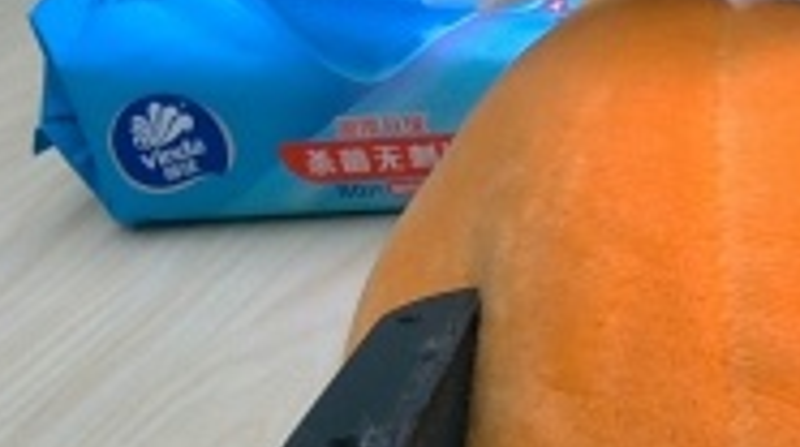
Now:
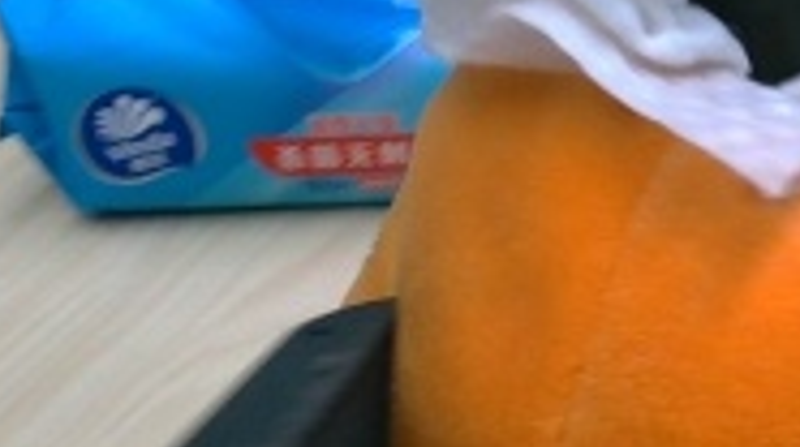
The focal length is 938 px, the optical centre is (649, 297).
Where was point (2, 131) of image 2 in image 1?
[40, 143]
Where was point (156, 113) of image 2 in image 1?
[186, 120]
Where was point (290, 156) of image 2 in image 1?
[319, 161]
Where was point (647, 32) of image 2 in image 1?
moved
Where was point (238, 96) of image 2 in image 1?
[266, 100]
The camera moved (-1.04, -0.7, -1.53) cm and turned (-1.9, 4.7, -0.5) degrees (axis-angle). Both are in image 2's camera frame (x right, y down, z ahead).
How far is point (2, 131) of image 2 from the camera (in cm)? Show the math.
In image 1: (40, 143)
Lens distortion: too large to triangulate
Estimated depth ~ 26.6 cm
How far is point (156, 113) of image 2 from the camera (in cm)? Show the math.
In image 1: (186, 120)
Lens distortion: small
With the camera's turn undone = (186, 120) rotated by (1.9, -4.7, 0.5) degrees = (84, 74)
Parallax in x = 84 - 156 = -72 px
Pixels from centre = 84 - 649 = -565 px
Depth = (focal length * move right - pixels from centre * move ahead) / parallax = (938 * (-1.04) - (-565) * (-1.53)) / (-72) = (-975.52 - 864.45) / (-72) = -1839.97 / (-72) = 25.6 cm
